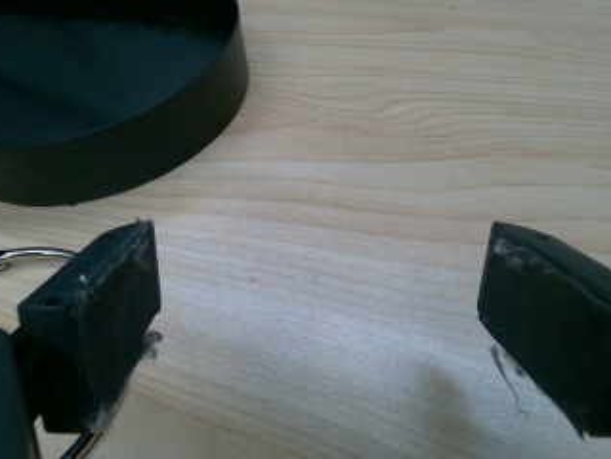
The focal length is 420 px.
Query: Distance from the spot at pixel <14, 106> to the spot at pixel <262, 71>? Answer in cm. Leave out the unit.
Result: 13.1
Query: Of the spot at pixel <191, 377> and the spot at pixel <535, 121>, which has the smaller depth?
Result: spot at pixel <191, 377>
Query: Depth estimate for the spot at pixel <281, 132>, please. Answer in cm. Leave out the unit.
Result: 18.3
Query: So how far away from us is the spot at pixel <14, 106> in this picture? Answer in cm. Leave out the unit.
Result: 20.7
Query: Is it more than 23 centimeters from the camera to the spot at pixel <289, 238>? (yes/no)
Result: No
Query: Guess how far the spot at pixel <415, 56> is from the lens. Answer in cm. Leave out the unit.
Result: 21.3
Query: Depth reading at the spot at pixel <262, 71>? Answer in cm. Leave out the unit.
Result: 21.2
